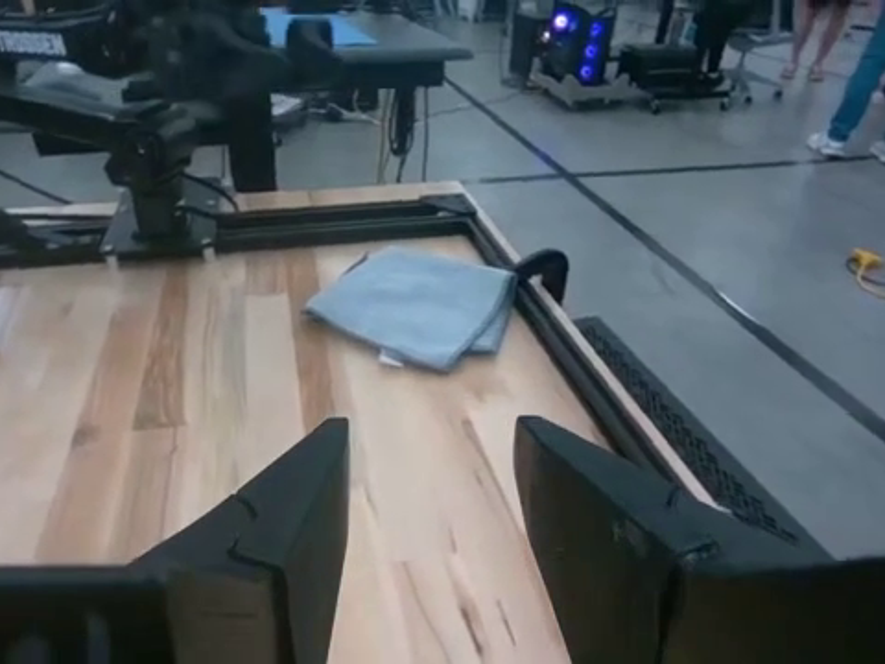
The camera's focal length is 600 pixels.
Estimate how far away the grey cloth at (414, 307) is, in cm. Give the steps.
True size ≈ 17.8 cm
Opposite edges: (327, 287), (505, 328)
Size in pixels = √((505 − 327)² + (328 − 287)²) = 183 px
Depth = focal length × true size / size in pixels = 600 × 17.8 / 183 = 58.4 cm
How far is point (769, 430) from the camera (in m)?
1.64
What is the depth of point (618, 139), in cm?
365.0
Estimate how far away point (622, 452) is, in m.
0.44
